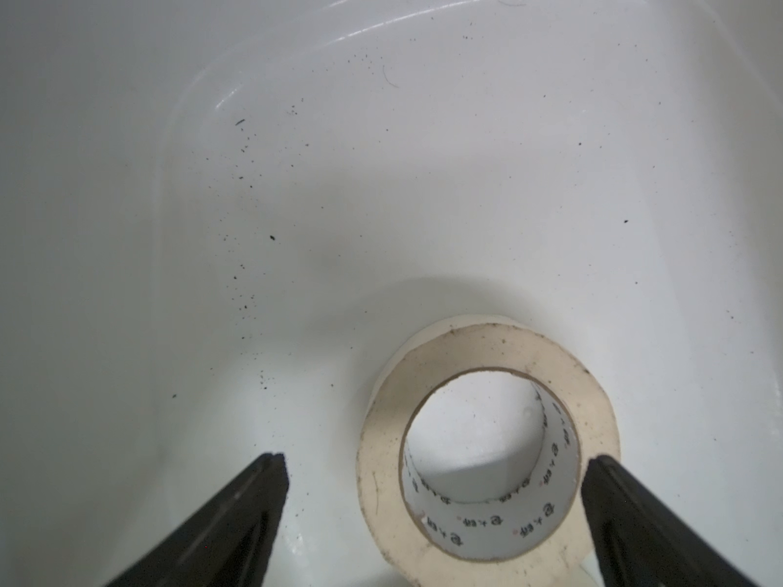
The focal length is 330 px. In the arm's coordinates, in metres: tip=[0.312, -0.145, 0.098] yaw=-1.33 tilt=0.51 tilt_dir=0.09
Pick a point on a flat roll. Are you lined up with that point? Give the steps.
Flat roll: pixel (386, 436)
Where the gripper would land: (427, 394)
Error right in the picture ≈ -0.018 m
Error up in the picture ≈ -0.008 m
Picture right, in the arm's axes = (cos(yaw), sin(yaw)) = (cos(-1.33), sin(-1.33)) = (0.238, -0.971)
Picture up, in the arm's axes = (-sin(yaw), cos(yaw)) = (0.971, 0.238)
Move = error right * picture right + error up * picture up = -0.018 * (0.238, -0.971) + (-0.008) * (0.971, 0.238) = (-0.012, 0.016) m
New position = tip + move = (0.312, -0.145) + (-0.012, 0.016) = (0.300, -0.129) m
Distance to move = sqrt((-0.012)^2 + 0.016^2) = 0.02000 m
Lined up (within 0.02 m)? 0.02000 >= 0.02, so no
